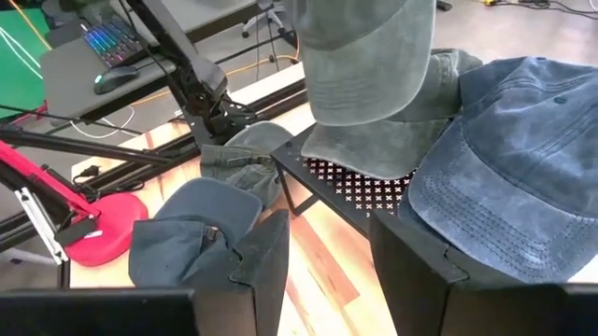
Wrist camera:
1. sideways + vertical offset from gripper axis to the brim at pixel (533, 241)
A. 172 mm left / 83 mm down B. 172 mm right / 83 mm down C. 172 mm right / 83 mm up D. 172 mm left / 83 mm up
B. 172 mm right / 83 mm down
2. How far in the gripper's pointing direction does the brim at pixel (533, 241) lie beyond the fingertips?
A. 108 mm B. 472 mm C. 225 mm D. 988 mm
A. 108 mm
